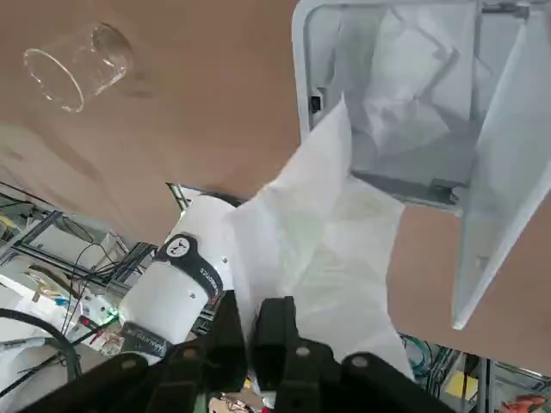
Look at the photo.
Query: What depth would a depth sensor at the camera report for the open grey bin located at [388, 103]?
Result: ~11.9 inches
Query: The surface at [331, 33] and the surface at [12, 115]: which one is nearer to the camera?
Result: The surface at [331, 33]
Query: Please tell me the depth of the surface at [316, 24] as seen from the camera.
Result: ~8.2 inches
